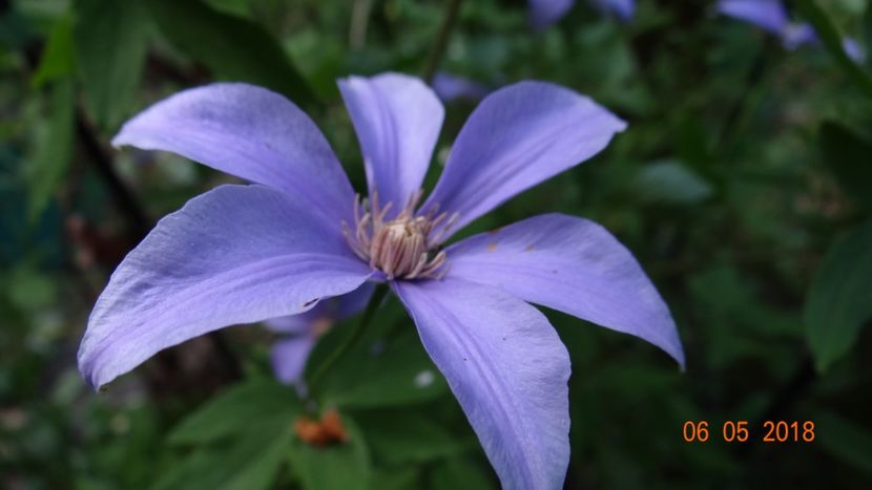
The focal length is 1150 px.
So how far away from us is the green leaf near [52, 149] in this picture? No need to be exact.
Depth: 31 centimeters.
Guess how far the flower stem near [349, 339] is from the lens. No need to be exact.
I'd say 26 centimeters.
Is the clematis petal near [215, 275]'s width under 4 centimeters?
yes
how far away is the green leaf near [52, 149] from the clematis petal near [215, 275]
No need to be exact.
About 12 centimeters, straight-line.
